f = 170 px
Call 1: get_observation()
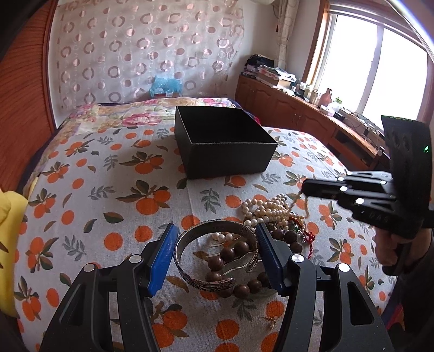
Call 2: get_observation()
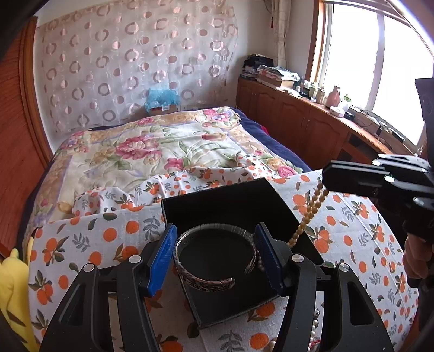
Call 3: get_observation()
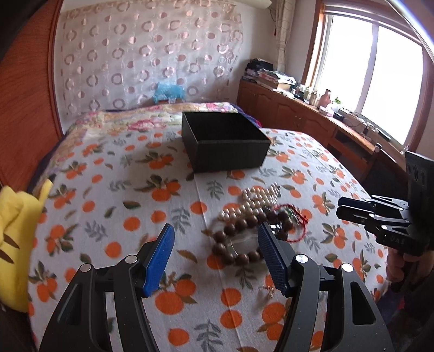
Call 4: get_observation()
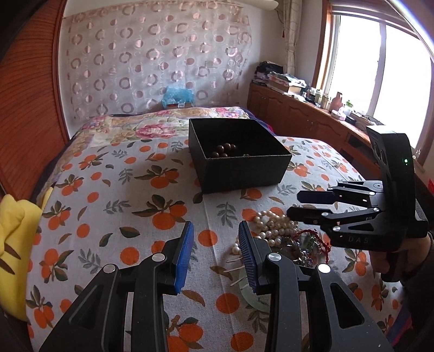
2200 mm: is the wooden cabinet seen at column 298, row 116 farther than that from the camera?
no
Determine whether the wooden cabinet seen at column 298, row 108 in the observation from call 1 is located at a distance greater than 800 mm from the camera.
yes
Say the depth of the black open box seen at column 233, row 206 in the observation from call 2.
Depth: 204 mm.
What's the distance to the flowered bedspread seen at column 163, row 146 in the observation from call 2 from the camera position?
The camera is 878 mm from the flowered bedspread seen at column 163, row 146 in the observation from call 2.
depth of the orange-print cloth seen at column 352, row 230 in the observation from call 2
Maybe 217 mm.
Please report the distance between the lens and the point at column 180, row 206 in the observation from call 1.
Somewhere near 190 mm.
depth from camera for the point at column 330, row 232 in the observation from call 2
Depth: 214 mm.
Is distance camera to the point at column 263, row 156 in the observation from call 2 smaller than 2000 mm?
yes
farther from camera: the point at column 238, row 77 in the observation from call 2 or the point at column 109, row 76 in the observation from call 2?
That would be the point at column 238, row 77 in the observation from call 2.
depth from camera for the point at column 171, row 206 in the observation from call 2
Depth: 169 mm.
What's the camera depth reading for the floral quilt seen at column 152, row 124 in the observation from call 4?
It's roughly 1079 mm from the lens.
